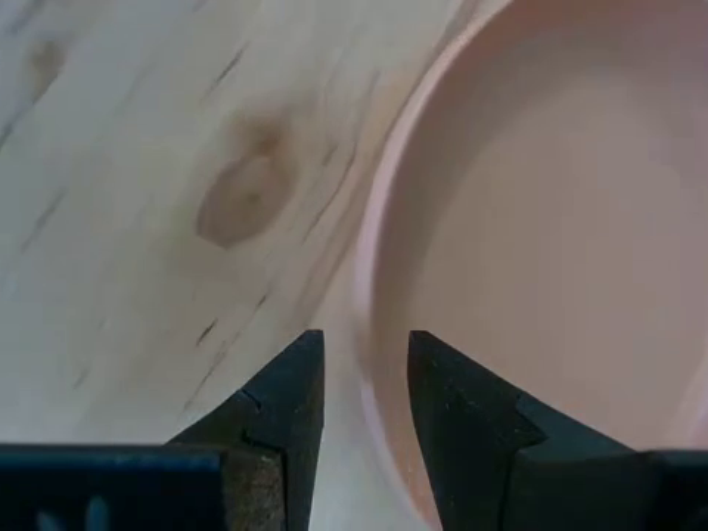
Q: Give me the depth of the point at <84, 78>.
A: 10.0 cm
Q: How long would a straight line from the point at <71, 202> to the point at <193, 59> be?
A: 4.3 cm
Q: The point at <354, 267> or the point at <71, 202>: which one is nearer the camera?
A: the point at <71, 202>
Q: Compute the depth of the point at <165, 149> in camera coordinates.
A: 10.9 cm
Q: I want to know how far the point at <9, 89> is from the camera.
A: 9.4 cm
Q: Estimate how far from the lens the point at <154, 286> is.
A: 11.0 cm
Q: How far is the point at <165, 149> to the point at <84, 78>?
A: 2.2 cm
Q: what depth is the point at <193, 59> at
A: 11.0 cm
